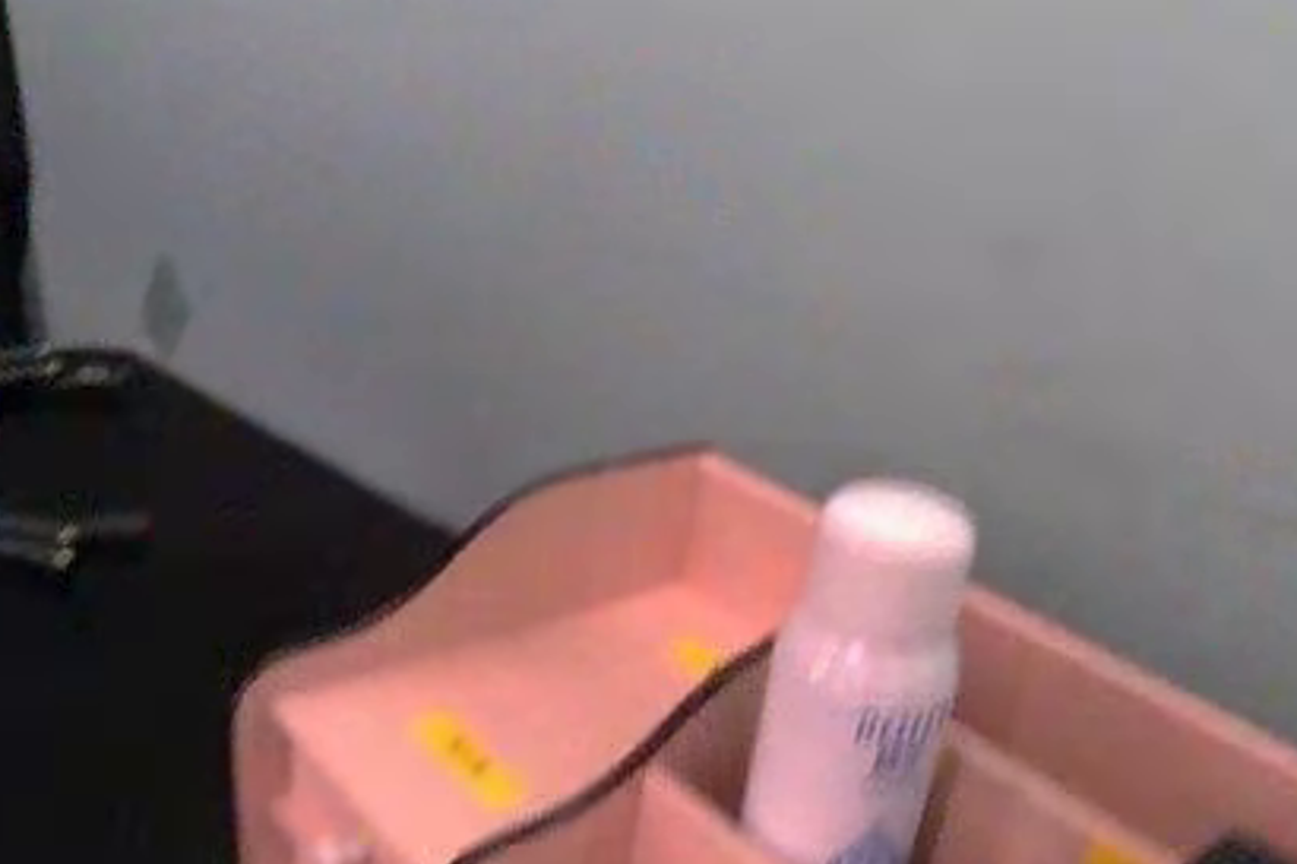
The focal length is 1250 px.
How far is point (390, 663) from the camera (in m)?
0.410
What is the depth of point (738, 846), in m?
0.309
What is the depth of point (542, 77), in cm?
56.0
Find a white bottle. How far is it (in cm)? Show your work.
Location: (865, 656)
Opposite edges: (771, 673), (945, 720)
Apparent size = √((945 − 771)² + (720 − 673)²) = 180 px
Actual size ≈ 4.1 cm
Depth = focal length × actual size / apparent size = 1250 × 4.1 / 180 = 28.5 cm
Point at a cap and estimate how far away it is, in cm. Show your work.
Location: (893, 552)
Opposite edges: (818, 544), (967, 575)
Apparent size = √((967 − 818)² + (575 − 544)²) = 152 px
Actual size ≈ 3.3 cm
Depth = focal length × actual size / apparent size = 1250 × 3.3 / 152 = 27.1 cm
